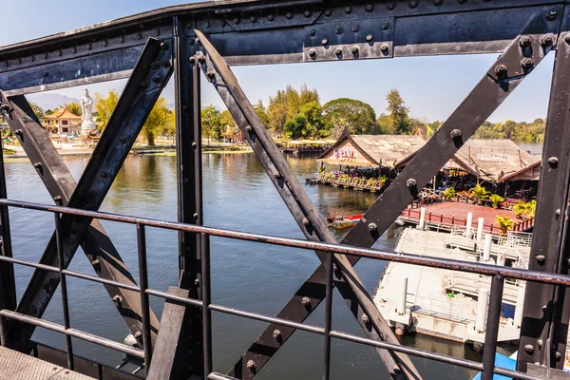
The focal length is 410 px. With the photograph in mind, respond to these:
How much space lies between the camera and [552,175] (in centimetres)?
172

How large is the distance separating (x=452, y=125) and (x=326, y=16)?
845mm

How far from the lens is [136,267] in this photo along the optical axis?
1870cm

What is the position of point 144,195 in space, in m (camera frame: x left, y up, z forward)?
(10.98, -0.41, 32.19)

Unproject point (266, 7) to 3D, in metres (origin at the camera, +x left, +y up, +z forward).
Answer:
(0.10, 0.96, 2.15)

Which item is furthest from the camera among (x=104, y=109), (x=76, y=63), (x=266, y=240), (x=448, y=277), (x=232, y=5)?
(x=104, y=109)

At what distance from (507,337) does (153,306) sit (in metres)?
11.4

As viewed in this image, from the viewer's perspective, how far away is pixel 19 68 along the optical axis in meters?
2.98

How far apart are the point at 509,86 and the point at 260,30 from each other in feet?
4.16

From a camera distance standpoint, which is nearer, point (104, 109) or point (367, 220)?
point (367, 220)

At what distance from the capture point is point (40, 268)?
2.62 metres

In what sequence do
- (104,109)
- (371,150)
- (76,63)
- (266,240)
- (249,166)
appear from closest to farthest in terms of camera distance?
(266,240), (76,63), (371,150), (249,166), (104,109)

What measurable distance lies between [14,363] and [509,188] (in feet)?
112

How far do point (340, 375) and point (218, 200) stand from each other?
2138 centimetres

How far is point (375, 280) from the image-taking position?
17219 mm

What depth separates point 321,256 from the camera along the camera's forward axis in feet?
7.14

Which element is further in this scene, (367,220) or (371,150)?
(371,150)

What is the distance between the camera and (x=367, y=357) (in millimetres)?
12047

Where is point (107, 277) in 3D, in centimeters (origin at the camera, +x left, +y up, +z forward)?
(116, -57, 268)

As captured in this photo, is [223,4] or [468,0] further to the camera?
[223,4]

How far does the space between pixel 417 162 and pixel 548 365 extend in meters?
1.02

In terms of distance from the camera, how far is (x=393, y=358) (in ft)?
6.72

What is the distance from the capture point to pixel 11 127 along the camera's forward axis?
296 cm
